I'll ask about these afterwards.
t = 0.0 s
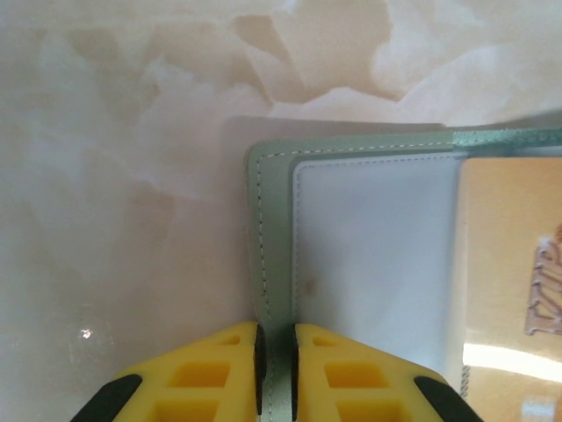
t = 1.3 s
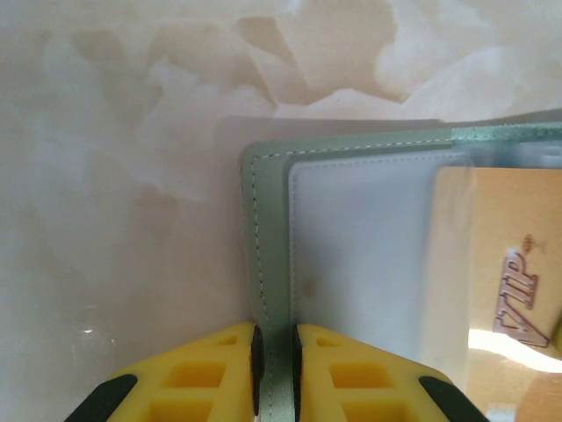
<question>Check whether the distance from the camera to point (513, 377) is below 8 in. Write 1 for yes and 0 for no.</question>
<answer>1</answer>
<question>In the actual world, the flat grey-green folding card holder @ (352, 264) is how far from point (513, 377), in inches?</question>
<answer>2.4 in</answer>
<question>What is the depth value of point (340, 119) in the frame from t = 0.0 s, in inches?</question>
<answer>3.5 in</answer>
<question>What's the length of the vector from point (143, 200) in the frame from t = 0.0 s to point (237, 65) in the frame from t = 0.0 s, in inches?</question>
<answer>1.5 in</answer>
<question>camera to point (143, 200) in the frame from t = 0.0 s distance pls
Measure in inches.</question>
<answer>3.3 in</answer>
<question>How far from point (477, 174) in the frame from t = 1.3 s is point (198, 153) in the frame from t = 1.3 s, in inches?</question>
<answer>2.9 in</answer>
